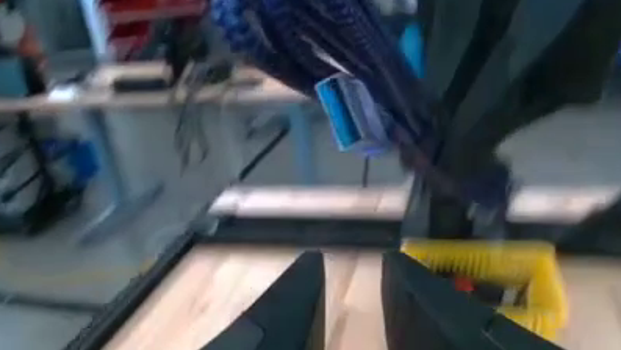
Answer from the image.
Operator: From this vantage point, how far off is the spot at pixel <97, 222>? Tell me briefly.
Robot: Approximately 2.87 m.
Operator: delta depth the spot at pixel <132, 130> vs the spot at pixel <520, 253>? Tell me briefly.
Robot: It's 4.13 m deeper.
Operator: Could you tell me how far apart the spot at pixel <599, 132> and the spot at pixel <113, 239> really are? Tell me briefly.
Robot: It's about 2.98 m.
Operator: Depth of the spot at pixel <113, 239> from the viewer? Tell me briefly.
Robot: Roughly 2.75 m from the viewpoint.
Operator: The spot at pixel <599, 132> — depth? Tell me briefly.
Robot: Looks like 3.16 m.
Operator: For my depth test, please say which of the spot at pixel <481, 116> and the spot at pixel <224, 142> is the farther object. Tell me briefly.
Robot: That's the spot at pixel <224, 142>.
